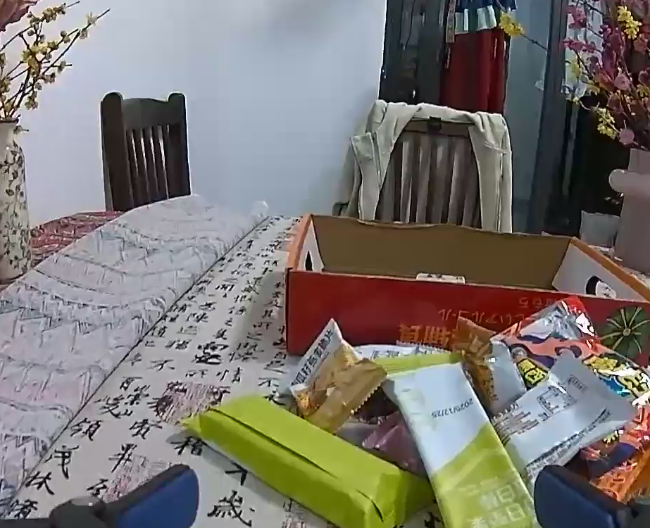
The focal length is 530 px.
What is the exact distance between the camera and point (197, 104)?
1568 millimetres

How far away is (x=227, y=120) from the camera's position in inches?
76.99

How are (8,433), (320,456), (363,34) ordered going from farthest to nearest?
(363,34) → (8,433) → (320,456)

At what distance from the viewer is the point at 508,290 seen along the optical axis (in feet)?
1.255

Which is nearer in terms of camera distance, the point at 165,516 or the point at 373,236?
the point at 165,516

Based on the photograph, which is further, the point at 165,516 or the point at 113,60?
the point at 113,60

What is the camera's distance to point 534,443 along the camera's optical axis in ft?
0.810

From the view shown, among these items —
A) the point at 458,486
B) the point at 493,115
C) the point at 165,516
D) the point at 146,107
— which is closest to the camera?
the point at 165,516

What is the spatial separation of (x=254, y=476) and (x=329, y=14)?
6.802 feet

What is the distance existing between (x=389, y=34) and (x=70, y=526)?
2277 millimetres

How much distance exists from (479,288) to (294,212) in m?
1.816

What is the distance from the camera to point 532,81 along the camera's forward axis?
88.45 inches

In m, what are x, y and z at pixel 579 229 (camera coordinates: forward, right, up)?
(3.656, 1.911, 0.305)

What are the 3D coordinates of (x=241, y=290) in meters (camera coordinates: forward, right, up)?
(0.554, -0.088, -0.027)

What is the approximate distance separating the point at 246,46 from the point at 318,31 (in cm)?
29.7

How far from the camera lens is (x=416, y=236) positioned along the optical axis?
0.603 metres

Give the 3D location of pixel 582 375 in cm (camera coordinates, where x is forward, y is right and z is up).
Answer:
(26.5, 14.4, -6.0)

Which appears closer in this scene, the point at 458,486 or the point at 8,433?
the point at 458,486

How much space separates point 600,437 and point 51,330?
43.2 centimetres

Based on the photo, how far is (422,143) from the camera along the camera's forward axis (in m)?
1.612

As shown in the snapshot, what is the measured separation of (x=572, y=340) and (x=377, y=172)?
1325mm

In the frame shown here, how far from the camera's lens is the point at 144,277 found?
54.4 cm

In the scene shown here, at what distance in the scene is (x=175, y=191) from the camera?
4.473 ft
